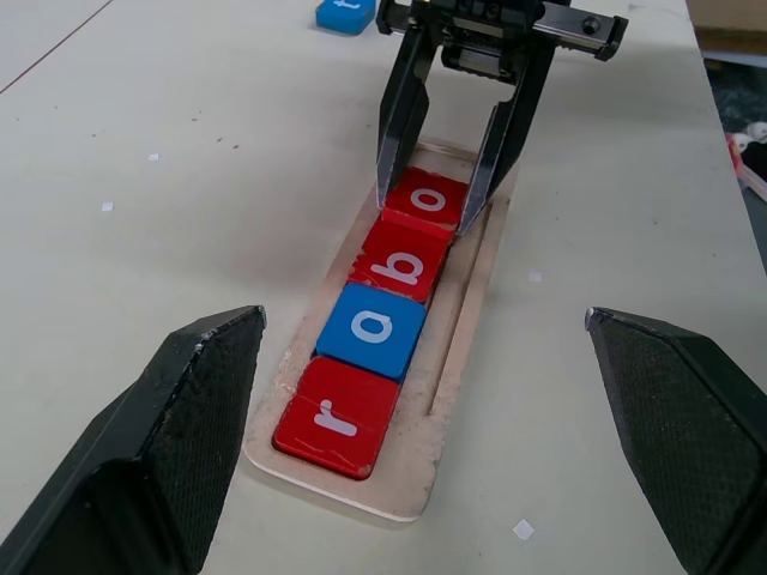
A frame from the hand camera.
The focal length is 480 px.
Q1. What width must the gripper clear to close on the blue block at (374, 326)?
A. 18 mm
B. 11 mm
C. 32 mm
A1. C

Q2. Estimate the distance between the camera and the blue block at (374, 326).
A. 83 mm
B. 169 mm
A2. B

